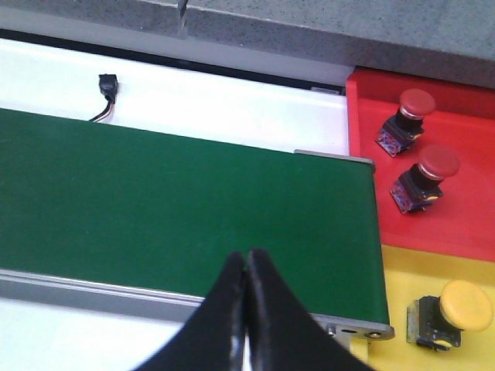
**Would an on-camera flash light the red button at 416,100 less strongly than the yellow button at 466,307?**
Yes

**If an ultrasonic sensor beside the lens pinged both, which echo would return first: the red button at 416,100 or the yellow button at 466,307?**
The yellow button

